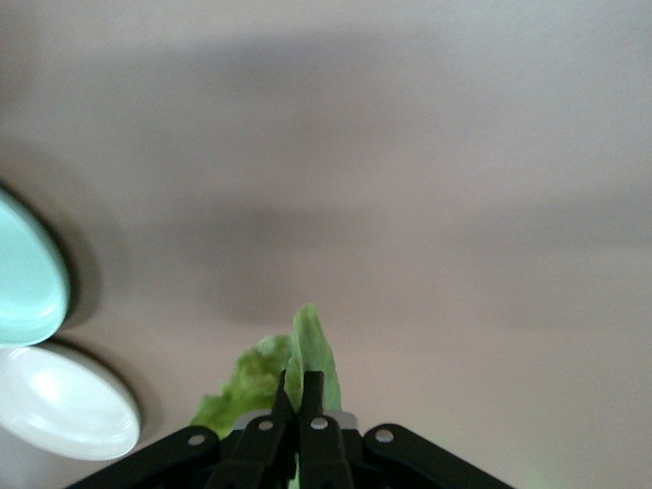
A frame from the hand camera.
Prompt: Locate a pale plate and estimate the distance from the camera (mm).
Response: (x=61, y=402), 458 millimeters

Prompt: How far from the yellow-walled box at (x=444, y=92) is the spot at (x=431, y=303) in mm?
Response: not in frame

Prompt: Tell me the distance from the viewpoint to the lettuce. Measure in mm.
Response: 158 millimeters

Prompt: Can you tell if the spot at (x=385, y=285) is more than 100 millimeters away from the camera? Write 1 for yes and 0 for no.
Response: 1

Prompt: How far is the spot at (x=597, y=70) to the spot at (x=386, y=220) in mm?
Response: 149 millimeters

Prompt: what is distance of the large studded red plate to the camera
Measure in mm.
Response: not visible

